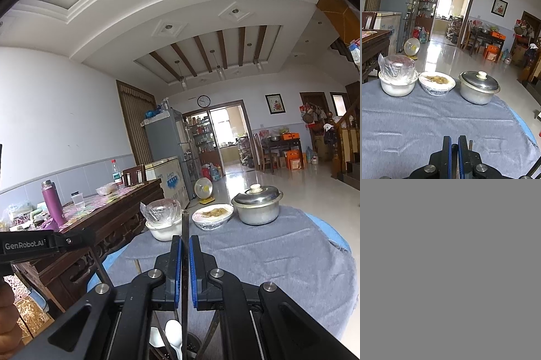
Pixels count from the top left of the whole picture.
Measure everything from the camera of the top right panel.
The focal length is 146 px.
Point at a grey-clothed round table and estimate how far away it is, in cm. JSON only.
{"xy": [410, 125], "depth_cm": 49.4}
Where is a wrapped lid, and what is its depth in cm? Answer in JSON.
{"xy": [396, 82], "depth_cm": 54.9}
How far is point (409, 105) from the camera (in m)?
0.58
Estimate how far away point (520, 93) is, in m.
2.65
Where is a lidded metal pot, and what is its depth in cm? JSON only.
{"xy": [478, 87], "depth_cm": 65.9}
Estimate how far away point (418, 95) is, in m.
0.66
